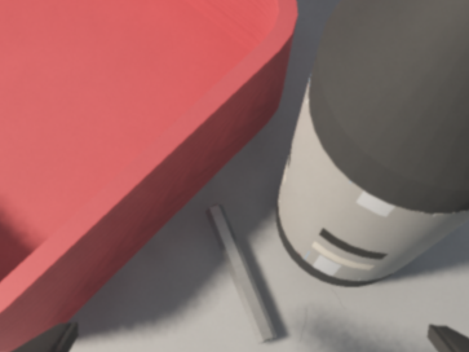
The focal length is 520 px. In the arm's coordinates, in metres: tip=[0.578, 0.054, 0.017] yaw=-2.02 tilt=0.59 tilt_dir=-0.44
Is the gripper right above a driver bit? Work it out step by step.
Driver bit: at (240, 275)
Spot straight below the gripper: (246, 349)
Offset right in the image ≈ -0.003 m
Offset up in the image ≈ 0.032 m
Image right, in the arm's axes = (cos(yaw), sin(yaw)) = (cos(-2.02), sin(-2.02)) = (-0.434, -0.901)
Image up, in the arm's axes = (-sin(yaw), cos(yaw)) = (0.901, -0.434)
Move = offset right × image right + offset up × image up = -0.003 × (-0.434, -0.901) + 0.032 × (0.901, -0.434) = (0.030, -0.011) m
Target = tip + move = (0.578, 0.054) + (0.030, -0.011) = (0.608, 0.043) m
Distance to move = √(0.030² + (-0.011)²) = 0.032 m
Lined up (within 0.02 m)? 0.032 ≥ 0.02, so no
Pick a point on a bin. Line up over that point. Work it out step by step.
Bin: at (58, 79)
Spot straight below the gripper: (246, 349)
Offset right in the image ≈ -0.094 m
Offset up in the image ≈ 0.131 m
Image right, in the arm's axes = (cos(yaw), sin(yaw)) = (cos(-2.02), sin(-2.02)) = (-0.434, -0.901)
Image up, in the arm's axes = (-sin(yaw), cos(yaw)) = (0.901, -0.434)
Move = offset right × image right + offset up × image up = -0.094 × (-0.434, -0.901) + 0.131 × (0.901, -0.434) = (0.159, 0.028) m
Target = tip + move = (0.578, 0.054) + (0.159, 0.028) = (0.737, 0.082) m
Distance to move = √(0.159² + 0.028²) = 0.161 m
Lined up before the move (within 0.02 m)? 0.161 ≥ 0.02, so no
